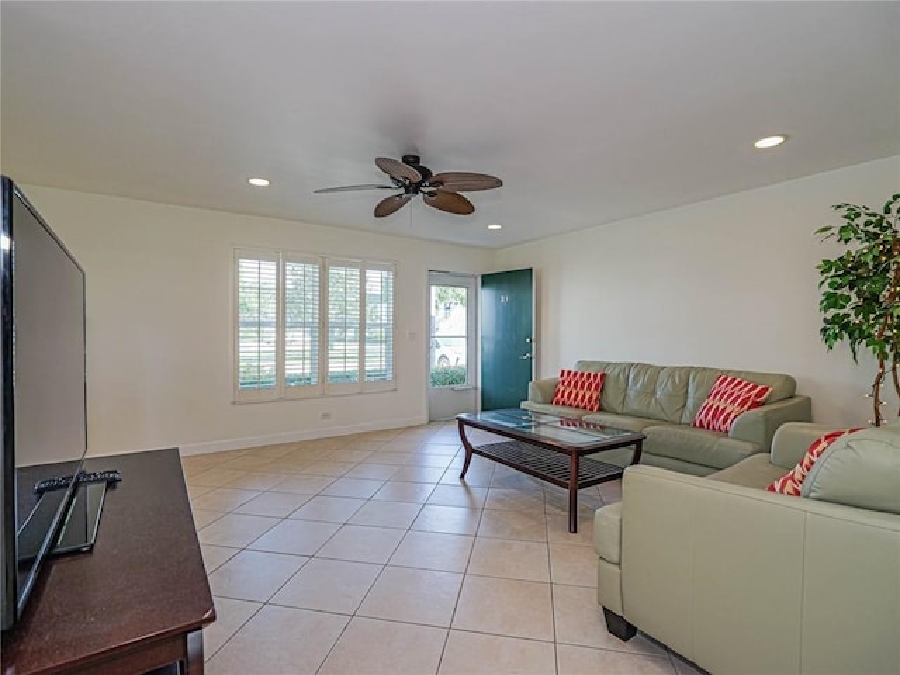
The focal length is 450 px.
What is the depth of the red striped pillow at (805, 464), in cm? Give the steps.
Opposite edges: (766, 489), (860, 428)
Physical span ≈ 40.0 cm
Span in pixels = √((860 − 766)² + (489 − 428)²) = 112 px
Depth = focal length × physical span ÷ span in pixels = 450 × 40.0 ÷ 112 = 160.7 cm
